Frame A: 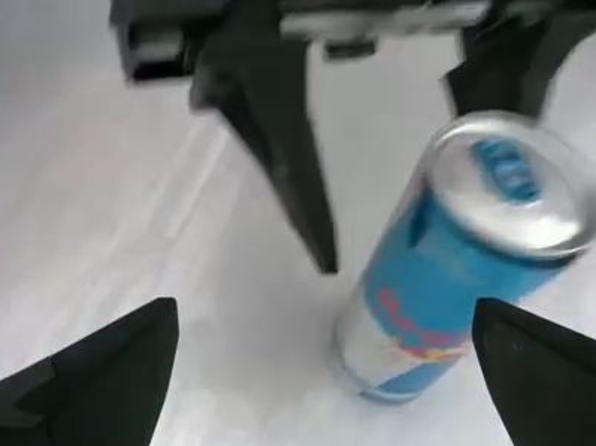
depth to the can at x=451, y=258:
0.141 meters
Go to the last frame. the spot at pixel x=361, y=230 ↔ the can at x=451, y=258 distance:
0.152 meters
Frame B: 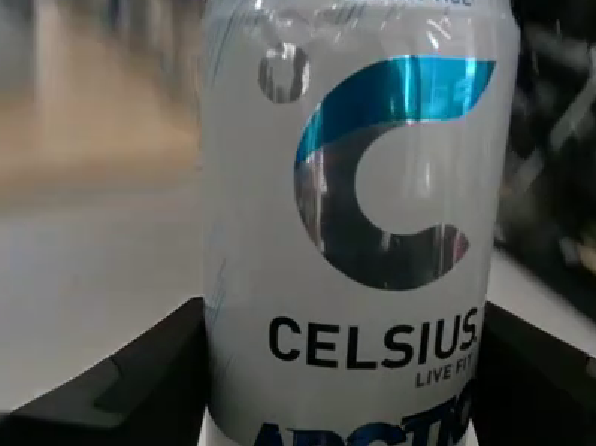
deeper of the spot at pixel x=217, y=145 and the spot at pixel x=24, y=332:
the spot at pixel x=24, y=332
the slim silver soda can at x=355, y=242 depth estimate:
0.071 meters
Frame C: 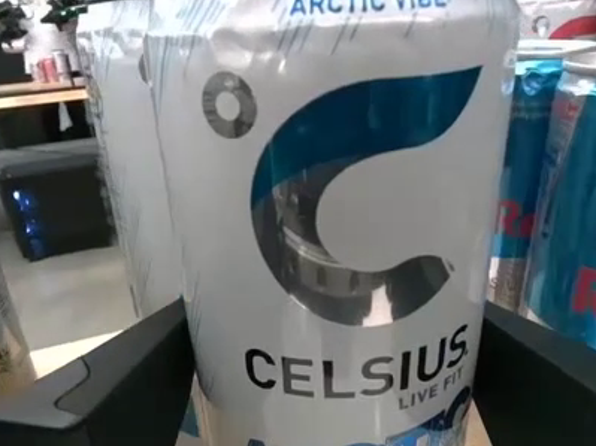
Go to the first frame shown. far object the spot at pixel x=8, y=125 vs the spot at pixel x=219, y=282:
the spot at pixel x=8, y=125
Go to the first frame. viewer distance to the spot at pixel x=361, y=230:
0.293 meters
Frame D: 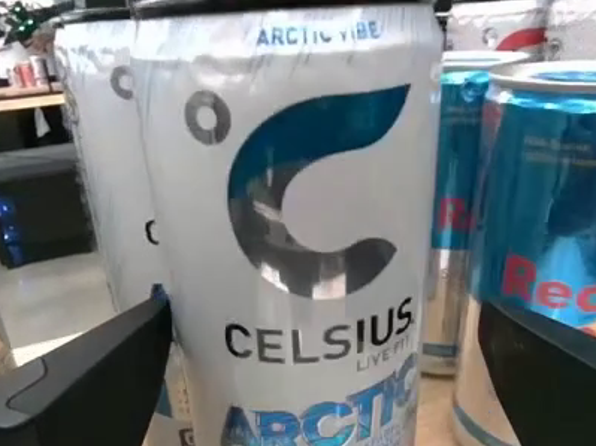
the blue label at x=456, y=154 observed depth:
0.168 meters
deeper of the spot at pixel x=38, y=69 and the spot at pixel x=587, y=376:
the spot at pixel x=38, y=69
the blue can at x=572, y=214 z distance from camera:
0.124 meters
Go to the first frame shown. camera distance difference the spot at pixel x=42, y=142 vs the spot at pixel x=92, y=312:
0.057 meters
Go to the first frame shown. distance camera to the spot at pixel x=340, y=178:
0.314 meters
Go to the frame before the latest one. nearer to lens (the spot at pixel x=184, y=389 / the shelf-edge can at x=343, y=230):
the shelf-edge can at x=343, y=230
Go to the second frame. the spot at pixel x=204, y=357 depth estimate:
0.086 meters
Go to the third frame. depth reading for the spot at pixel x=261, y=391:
0.078 meters
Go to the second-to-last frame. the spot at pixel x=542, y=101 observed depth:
0.142 meters
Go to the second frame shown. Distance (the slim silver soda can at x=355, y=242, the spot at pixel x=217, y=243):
0.024 meters
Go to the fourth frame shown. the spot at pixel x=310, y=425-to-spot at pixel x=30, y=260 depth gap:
2.333 meters
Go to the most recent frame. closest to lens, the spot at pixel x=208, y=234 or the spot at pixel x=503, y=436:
the spot at pixel x=208, y=234
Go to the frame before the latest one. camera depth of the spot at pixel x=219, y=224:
0.070 meters
